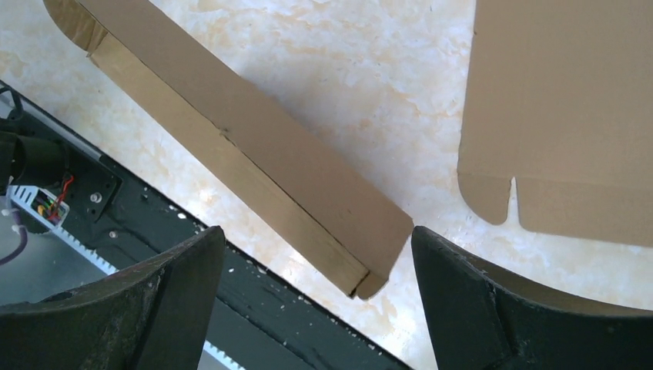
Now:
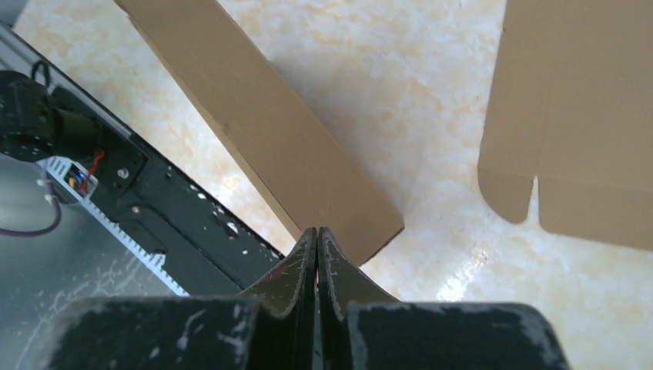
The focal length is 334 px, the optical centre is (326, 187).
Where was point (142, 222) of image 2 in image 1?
[121, 247]
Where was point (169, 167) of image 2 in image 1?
[145, 188]
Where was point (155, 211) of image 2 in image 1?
[133, 235]
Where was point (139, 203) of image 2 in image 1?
[116, 228]
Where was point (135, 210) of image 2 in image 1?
[112, 235]
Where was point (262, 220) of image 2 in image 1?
[247, 237]
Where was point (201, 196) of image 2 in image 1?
[181, 216]
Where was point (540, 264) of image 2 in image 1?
[522, 261]
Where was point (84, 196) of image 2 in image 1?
[55, 224]
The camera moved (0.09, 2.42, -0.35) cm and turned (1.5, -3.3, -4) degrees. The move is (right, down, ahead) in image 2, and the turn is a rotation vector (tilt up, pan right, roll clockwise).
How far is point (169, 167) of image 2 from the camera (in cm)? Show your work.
Match in image 1: (145, 188)
Lens distortion: small
Corrected for the turn = (145, 188) rotated by (-1.5, 3.3, 4) degrees = (169, 185)
Parallax in y = 185 - 167 = 18 px
Pixels from centre = 185 - 187 = -2 px
Depth = (focal length · move down - pixels from centre · move ahead) / parallax = (334 · 2.42 - (-2) · (-0.35)) / 18 = (808.28 - 0.7) / 18 = 807.58 / 18 = 44.9 cm
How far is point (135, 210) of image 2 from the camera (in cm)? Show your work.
Match in image 1: (112, 235)
Lens distortion: small
Corrected for the turn = (112, 235) rotated by (-1.5, 3.3, 4) degrees = (135, 228)
Parallax in y = 228 - 210 = 18 px
Pixels from centre = 228 - 187 = 41 px
Depth = (focal length · move down - pixels from centre · move ahead) / parallax = (334 · 2.42 - 41 · (-0.35)) / 18 = (808.28 - (-14.35)) / 18 = 822.63 / 18 = 45.7 cm
